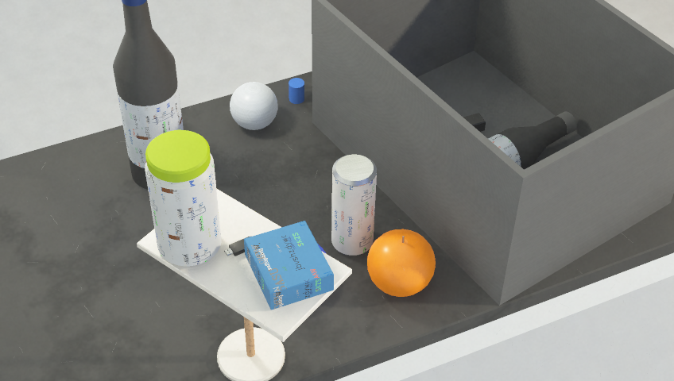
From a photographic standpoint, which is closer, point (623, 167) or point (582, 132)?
point (623, 167)

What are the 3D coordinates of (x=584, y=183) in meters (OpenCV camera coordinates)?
(0.286, -0.008, 1.279)

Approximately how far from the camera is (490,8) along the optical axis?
159.9 centimetres

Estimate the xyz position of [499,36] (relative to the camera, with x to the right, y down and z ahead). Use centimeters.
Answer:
(23.6, -22.4, 160.9)

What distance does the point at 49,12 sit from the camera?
3.19 meters

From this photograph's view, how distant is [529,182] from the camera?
47.14 inches

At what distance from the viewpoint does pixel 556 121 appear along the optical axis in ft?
4.93

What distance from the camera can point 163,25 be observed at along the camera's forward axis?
10.331 feet

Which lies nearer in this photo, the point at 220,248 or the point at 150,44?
the point at 220,248

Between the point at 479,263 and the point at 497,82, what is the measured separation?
38.6cm

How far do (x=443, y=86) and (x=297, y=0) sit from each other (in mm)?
1691

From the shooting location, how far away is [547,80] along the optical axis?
1559 mm

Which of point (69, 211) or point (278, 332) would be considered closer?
point (278, 332)

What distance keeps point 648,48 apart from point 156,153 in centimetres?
65.0

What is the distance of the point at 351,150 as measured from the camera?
150.0 cm

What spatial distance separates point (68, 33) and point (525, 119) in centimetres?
188.7

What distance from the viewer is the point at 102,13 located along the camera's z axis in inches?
125.48
